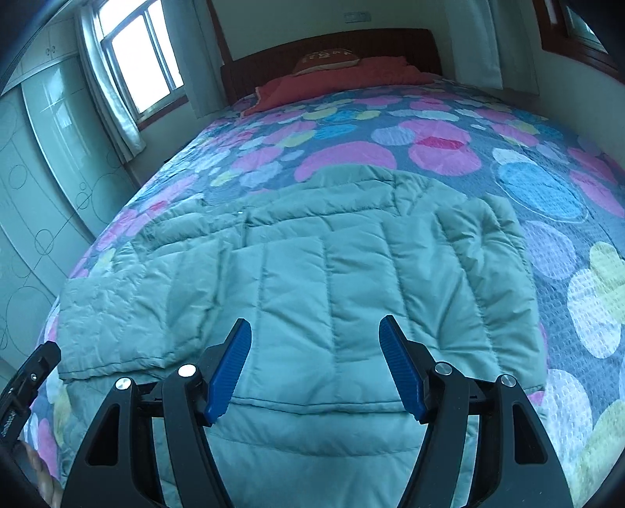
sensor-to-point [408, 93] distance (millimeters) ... 654
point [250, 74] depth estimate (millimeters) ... 1196
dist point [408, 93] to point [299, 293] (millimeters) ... 854
